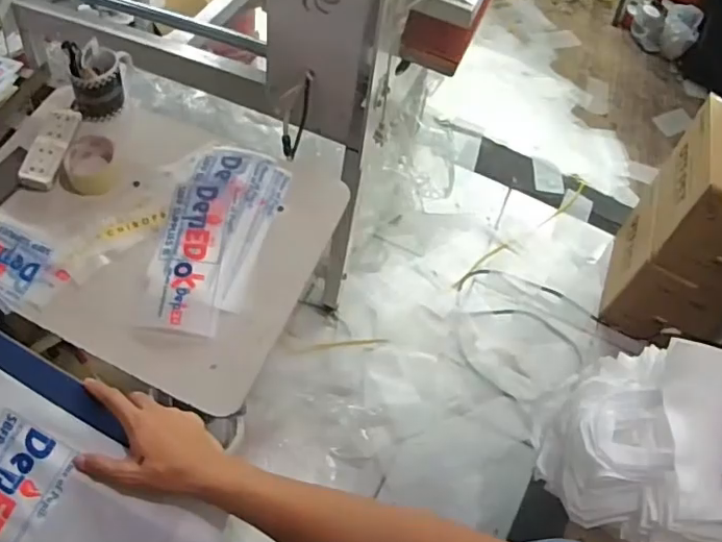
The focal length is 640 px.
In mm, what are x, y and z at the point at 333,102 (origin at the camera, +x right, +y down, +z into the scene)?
(-40, -263, 982)

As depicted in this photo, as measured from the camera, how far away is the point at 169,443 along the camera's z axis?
21.12 inches

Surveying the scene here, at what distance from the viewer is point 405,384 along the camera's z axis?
152.4cm

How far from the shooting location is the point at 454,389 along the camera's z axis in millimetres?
1535

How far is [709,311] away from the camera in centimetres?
146.6

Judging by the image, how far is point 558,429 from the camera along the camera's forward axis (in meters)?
1.070

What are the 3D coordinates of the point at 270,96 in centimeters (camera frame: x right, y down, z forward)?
(-14.8, -29.0, 103.7)

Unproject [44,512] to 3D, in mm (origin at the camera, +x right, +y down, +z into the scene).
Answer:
(-287, 232, 516)

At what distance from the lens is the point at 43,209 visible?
0.818 metres

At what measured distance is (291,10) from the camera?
87.5cm

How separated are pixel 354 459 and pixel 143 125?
0.898m

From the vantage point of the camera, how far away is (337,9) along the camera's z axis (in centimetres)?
85.9

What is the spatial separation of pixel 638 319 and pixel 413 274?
63.5cm

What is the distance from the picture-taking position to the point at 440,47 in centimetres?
102.5
